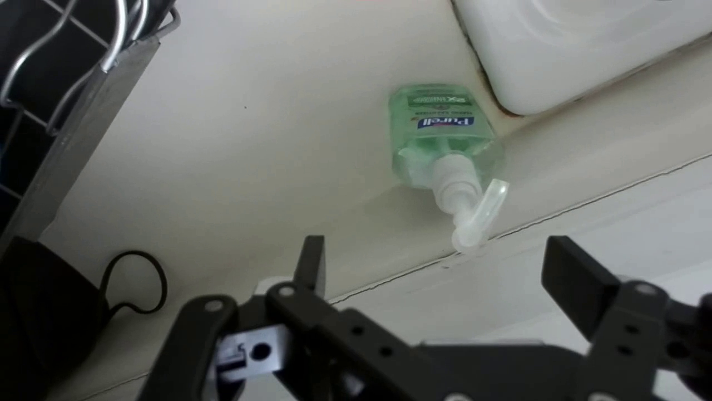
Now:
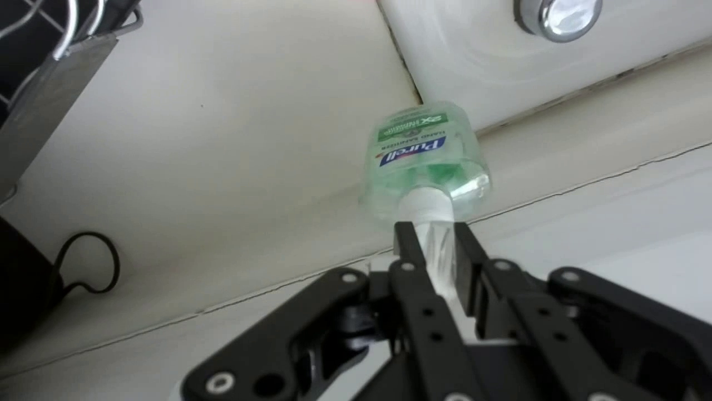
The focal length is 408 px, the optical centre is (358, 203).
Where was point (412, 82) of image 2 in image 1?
[477, 60]
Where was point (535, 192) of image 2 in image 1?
[633, 172]
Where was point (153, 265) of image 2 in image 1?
[201, 280]
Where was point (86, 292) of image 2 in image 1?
[133, 313]
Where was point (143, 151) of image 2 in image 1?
[184, 163]
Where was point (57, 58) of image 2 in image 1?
[105, 70]
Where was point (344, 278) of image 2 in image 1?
on the gripper
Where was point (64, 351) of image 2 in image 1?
[121, 377]
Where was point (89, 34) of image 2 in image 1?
[133, 39]
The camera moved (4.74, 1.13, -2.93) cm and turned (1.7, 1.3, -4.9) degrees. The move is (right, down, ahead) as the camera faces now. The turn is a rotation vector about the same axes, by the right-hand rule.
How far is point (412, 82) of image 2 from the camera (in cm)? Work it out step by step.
In image 1: (477, 60)
Lens distortion: small
Corrected for the turn = (477, 60) rotated by (-1.7, -1.3, 4.9) degrees = (477, 84)
Disparity in x = 477 - 412 = 65 px
Pixels from centre = 477 - 358 = 119 px
Depth = (focal length * move right - pixels from centre * move ahead) / disparity = (408 * 4.74 - 119 * (-2.93)) / 65 = (1933.92 - (-348.67)) / 65 = 2282.59 / 65 = 35.1 cm
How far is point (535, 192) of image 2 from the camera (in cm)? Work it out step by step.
In image 1: (633, 172)
Lens distortion: small
Corrected for the turn = (633, 172) rotated by (-1.7, -1.3, 4.9) degrees = (621, 207)
Disparity in x = 621 - 535 = 86 px
Pixels from centre = 621 - 358 = 263 px
Depth = (focal length * move right - pixels from centre * move ahead) / disparity = (408 * 4.74 - 263 * (-2.93)) / 86 = (1933.92 - (-770.59)) / 86 = 2704.51 / 86 = 31.4 cm
